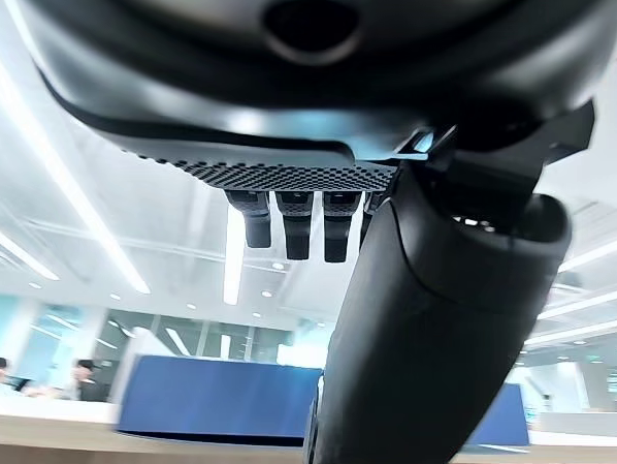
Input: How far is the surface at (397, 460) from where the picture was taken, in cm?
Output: Around 7.9 centimeters.
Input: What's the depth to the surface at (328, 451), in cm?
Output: It's roughly 8.6 centimeters from the lens.
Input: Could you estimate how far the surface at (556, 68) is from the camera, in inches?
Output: The depth is 1.9 inches.
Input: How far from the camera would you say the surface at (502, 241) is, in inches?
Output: I'd say 2.3 inches.
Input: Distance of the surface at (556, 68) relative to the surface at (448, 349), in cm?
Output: Around 5.6 centimeters.
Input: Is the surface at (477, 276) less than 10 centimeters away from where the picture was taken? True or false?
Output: true
